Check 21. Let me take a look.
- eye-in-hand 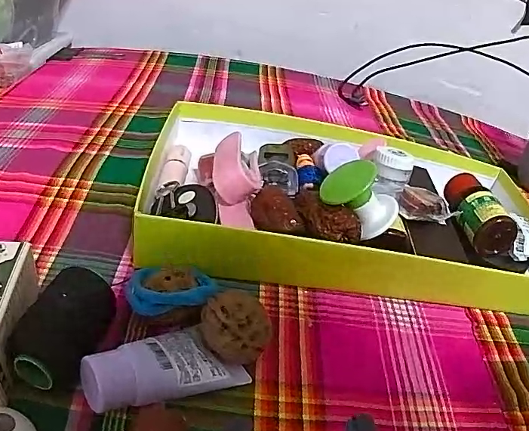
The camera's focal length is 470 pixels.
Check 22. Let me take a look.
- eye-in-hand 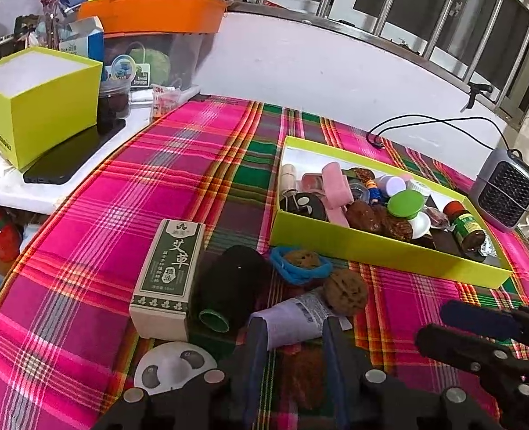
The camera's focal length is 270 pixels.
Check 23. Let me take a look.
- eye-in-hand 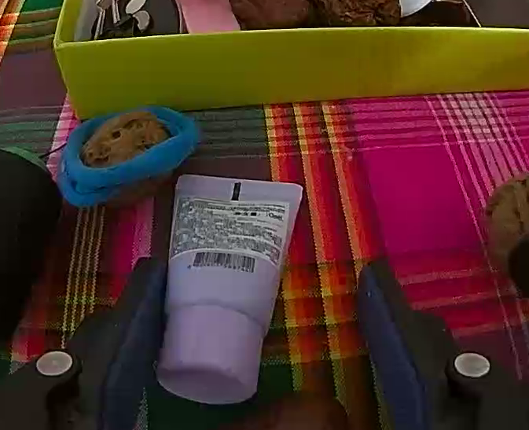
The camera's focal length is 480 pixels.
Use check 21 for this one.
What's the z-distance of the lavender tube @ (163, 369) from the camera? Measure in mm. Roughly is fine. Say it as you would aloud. One hundred sixty-seven millimetres.
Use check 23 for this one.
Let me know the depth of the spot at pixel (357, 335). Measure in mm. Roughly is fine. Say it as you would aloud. One hundred twenty-five millimetres.
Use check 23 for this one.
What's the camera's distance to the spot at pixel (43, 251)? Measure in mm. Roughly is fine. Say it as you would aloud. One hundred twenty-three millimetres.
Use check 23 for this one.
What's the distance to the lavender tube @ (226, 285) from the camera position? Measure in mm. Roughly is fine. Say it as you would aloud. One hundred ten millimetres.
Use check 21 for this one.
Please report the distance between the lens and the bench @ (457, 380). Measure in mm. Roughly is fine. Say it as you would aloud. Two hundred eleven millimetres.
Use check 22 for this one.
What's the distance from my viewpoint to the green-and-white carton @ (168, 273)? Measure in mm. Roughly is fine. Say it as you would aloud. One hundred thirty-seven millimetres.
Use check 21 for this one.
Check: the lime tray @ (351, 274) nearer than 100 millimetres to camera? No.
